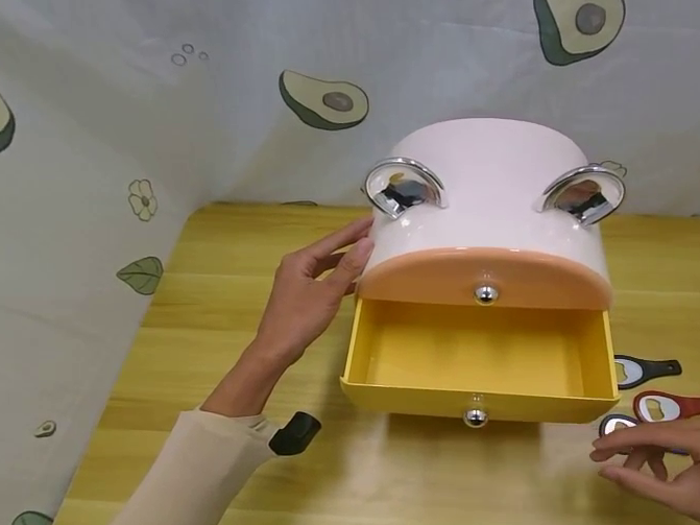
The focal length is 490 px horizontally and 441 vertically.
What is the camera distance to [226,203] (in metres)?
0.766

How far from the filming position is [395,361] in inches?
18.24

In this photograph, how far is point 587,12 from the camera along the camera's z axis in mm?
433

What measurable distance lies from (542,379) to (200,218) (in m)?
0.545

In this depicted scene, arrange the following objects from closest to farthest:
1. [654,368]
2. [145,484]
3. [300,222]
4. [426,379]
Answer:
[145,484]
[426,379]
[654,368]
[300,222]

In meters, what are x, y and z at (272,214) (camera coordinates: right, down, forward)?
(-0.108, -0.075, 0.742)

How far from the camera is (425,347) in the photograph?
0.469 m

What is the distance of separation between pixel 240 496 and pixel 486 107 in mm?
524

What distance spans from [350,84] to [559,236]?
0.316 meters

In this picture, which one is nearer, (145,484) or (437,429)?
(145,484)

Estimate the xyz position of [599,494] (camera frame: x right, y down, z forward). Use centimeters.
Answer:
(25.2, 26.2, 44.0)

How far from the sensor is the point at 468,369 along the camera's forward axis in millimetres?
444

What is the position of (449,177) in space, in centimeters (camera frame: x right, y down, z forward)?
(8.5, -8.1, 41.5)

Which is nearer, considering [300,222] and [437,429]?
[437,429]

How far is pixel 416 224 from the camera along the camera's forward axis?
0.401 meters

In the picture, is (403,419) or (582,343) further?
(403,419)

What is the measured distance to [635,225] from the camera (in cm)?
61.6

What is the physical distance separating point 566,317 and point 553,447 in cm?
16.1

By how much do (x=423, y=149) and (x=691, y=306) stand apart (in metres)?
0.386

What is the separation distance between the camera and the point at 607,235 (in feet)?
2.004

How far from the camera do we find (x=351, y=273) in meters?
0.414

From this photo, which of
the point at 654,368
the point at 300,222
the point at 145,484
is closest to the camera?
the point at 145,484

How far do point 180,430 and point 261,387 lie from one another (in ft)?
0.213
